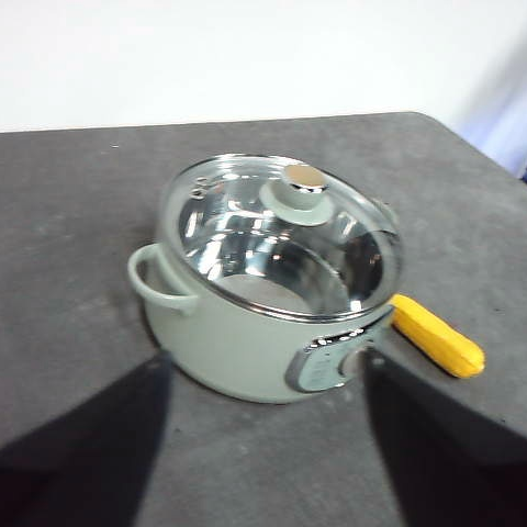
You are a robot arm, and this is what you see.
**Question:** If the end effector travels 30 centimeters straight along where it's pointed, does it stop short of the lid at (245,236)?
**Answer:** yes

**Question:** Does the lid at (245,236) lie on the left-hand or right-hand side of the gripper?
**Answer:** left

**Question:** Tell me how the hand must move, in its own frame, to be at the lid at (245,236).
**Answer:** 2.5 centimeters left, 9.9 centimeters down and 43.3 centimeters forward

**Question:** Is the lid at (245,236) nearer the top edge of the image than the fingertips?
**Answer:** yes

